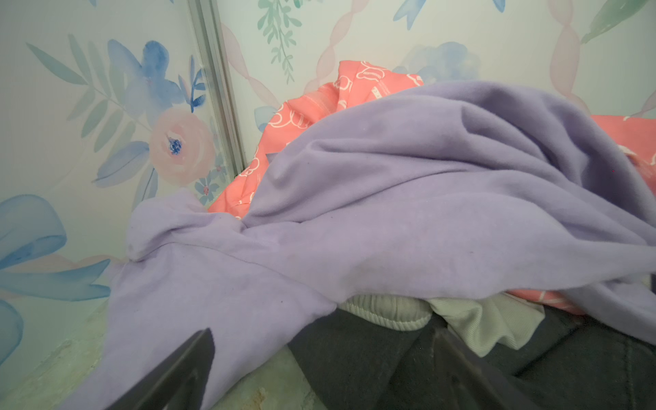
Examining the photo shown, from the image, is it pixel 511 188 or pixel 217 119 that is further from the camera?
pixel 217 119

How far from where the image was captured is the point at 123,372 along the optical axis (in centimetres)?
18.0

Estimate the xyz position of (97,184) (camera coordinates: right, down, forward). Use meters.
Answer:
(-0.270, -0.029, 0.275)

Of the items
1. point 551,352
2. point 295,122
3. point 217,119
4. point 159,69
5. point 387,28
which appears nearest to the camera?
point 551,352

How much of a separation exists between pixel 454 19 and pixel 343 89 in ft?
0.91

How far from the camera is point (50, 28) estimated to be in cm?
22.3

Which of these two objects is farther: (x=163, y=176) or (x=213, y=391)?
(x=163, y=176)

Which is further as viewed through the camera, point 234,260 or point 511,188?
point 234,260

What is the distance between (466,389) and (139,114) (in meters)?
0.43

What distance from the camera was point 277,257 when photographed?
167mm

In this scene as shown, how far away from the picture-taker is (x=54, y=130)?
23.2 centimetres

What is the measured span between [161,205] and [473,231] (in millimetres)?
257

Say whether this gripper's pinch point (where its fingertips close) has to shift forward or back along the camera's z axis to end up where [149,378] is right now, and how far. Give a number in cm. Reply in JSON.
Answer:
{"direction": "back", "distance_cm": 2.7}

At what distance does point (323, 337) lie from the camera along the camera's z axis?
0.525 ft

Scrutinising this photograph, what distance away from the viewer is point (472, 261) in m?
0.12

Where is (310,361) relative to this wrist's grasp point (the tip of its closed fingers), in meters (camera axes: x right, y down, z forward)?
(-0.008, 0.046, 0.062)

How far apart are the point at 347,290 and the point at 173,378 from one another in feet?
0.33

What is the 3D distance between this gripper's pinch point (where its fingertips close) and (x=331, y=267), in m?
0.05

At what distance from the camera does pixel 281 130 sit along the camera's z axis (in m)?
0.30

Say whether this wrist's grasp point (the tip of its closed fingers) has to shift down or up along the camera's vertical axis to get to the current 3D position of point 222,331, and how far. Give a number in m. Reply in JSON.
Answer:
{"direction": "down", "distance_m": 0.034}

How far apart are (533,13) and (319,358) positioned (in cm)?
50.9

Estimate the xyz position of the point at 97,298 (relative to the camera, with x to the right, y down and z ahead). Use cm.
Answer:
(-28.0, 10.2, 28.4)

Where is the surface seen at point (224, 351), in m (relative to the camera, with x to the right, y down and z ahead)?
(-0.070, 0.094, 0.163)

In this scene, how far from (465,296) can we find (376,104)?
12.6 cm

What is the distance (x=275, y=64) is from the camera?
0.43 meters

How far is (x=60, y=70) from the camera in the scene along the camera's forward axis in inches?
9.16

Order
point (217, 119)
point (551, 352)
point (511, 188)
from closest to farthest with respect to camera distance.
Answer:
point (511, 188), point (551, 352), point (217, 119)
